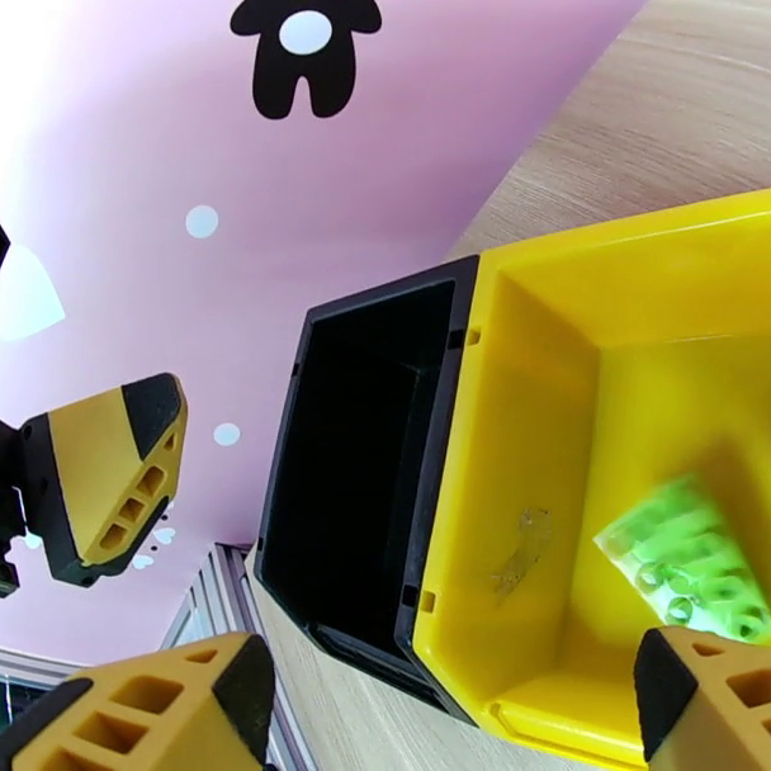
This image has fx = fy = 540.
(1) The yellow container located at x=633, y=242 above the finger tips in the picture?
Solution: yes
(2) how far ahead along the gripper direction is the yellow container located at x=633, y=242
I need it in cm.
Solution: 9.8
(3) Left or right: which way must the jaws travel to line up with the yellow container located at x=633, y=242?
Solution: right
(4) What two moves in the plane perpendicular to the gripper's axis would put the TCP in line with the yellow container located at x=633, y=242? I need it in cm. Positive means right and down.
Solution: 5.4, -5.8
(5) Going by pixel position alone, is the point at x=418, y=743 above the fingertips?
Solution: no
